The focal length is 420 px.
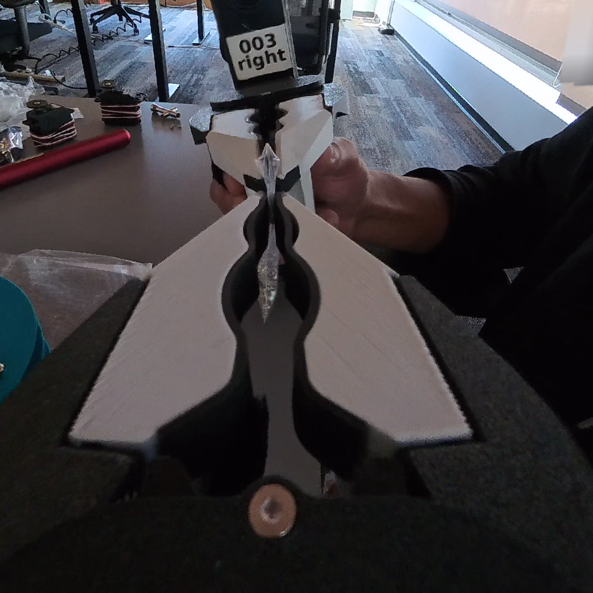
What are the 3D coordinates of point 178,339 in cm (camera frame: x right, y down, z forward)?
(-2.2, 0.7, 8.1)

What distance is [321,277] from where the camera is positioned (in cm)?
9.6

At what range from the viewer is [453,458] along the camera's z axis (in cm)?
6.7

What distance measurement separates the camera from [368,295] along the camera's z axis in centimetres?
9.2

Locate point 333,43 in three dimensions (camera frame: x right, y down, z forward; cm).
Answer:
(19.7, -138.7, 213.9)

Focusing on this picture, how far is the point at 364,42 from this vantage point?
415.5 centimetres

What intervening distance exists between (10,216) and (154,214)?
0.121 metres

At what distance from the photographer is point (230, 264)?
0.320 feet

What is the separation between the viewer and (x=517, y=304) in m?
0.362

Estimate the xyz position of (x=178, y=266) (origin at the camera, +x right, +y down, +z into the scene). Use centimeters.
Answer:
(-2.8, -0.8, 9.7)

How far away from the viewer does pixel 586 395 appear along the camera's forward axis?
0.276 metres

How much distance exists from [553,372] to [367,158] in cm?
204.1

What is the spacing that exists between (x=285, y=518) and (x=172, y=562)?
14 millimetres

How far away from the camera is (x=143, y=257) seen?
12.91 inches

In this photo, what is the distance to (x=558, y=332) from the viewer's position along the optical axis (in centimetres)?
29.9
